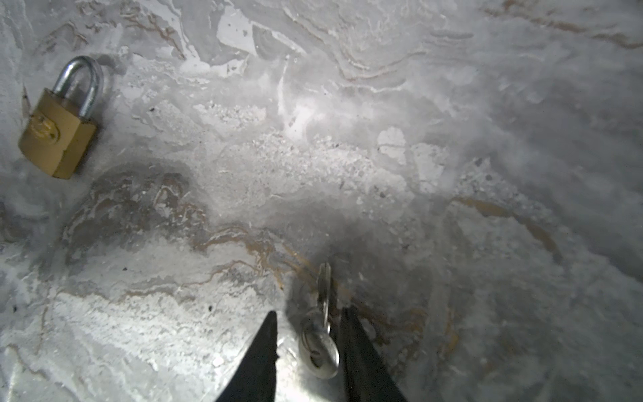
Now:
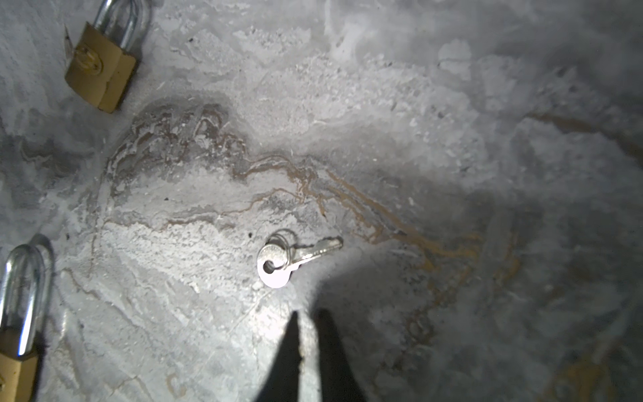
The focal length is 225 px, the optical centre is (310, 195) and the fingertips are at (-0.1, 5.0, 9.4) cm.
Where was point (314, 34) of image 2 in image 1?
[269, 113]
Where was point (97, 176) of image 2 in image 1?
[52, 242]
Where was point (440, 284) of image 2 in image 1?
[390, 358]
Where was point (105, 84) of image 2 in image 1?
[62, 153]
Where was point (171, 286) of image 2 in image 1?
[128, 364]
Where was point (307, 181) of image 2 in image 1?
[265, 254]
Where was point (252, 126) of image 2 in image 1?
[212, 197]
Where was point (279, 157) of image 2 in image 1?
[238, 229]
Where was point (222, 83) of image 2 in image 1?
[183, 153]
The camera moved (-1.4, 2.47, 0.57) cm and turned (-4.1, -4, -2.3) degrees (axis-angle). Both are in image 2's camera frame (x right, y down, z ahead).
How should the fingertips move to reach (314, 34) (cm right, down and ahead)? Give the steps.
Match in image 1: (269, 113)
Lens distortion: small, but non-square pixels can throw off triangulation
Estimated depth: about 11.1 cm
Right of the camera: about 0.2 cm
Down from the camera: about -7.4 cm
Offset = (right, down, depth) - fingertips = (0.2, -7.4, 11.1) - (-0.1, 5.0, 9.4) = (0.3, -12.4, 1.7) cm
Would closing now pinch that exact spot? no
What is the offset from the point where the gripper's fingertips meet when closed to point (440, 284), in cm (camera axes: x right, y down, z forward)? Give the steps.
Match in image 1: (390, 358)
Lens distortion: small
Without the rotation = (390, 358) rotated by (4.1, 4, 2.3) degrees = (398, 342)
Parallax in y = 342 - 284 = 58 px
Pixels from centre = 342 - 195 = 147 px
Depth = (focal length * move down - pixels from centre * move ahead) / parallax = (225 * 2.47 - 147 * 0.57) / 58 = (555.75 - 83.79) / 58 = 471.96 / 58 = 8.1 cm
Right of the camera: about 4.7 cm
Down from the camera: about 3.0 cm
Offset = (right, down, depth) - fingertips = (4.7, 3.0, 8.1) - (-0.1, 5.0, 9.4) = (4.8, -2.0, -1.3) cm
Would closing now pinch that exact spot? no
